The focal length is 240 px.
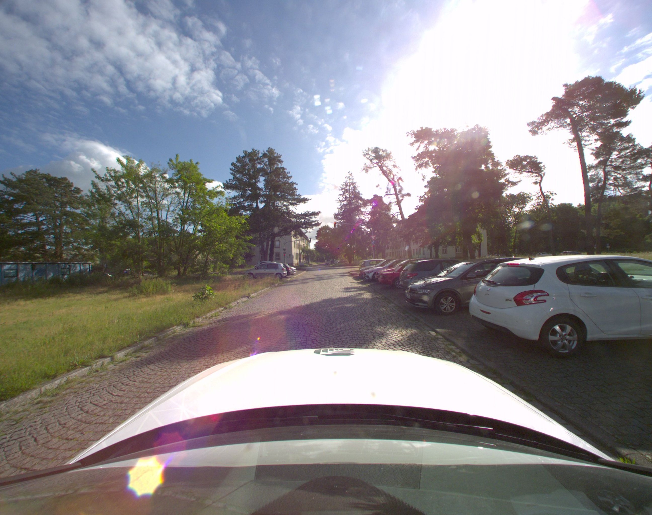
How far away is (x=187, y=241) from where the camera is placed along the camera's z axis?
810 inches

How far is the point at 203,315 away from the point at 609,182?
6319 cm

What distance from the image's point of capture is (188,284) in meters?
16.5

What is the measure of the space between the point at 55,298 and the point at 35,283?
13.4ft

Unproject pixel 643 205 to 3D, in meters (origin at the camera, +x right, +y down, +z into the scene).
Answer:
(51.16, -8.13, 39.87)

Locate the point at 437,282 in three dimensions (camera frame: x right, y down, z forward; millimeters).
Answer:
(2936, 711, 6710)

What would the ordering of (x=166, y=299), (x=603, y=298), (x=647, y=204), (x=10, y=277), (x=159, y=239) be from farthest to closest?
(x=647, y=204)
(x=159, y=239)
(x=10, y=277)
(x=166, y=299)
(x=603, y=298)

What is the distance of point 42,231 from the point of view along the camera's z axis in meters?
39.7

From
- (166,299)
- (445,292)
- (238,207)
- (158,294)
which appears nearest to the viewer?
(445,292)

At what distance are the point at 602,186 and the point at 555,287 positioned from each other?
203ft

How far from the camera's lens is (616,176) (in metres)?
40.0

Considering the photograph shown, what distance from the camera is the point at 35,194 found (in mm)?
40025

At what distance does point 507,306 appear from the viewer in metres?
4.02

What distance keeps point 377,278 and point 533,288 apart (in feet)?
37.8

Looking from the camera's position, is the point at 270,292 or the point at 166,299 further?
the point at 270,292

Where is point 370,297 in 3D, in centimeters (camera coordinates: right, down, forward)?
(162, 166, 990)

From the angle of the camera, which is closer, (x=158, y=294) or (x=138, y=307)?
(x=138, y=307)

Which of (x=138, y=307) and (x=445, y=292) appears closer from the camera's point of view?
(x=445, y=292)

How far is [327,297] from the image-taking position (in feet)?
32.5

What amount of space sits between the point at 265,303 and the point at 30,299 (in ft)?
38.7

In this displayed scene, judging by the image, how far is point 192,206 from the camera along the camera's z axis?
61.5 ft

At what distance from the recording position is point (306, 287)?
13.5 metres

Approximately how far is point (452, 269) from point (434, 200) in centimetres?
1862
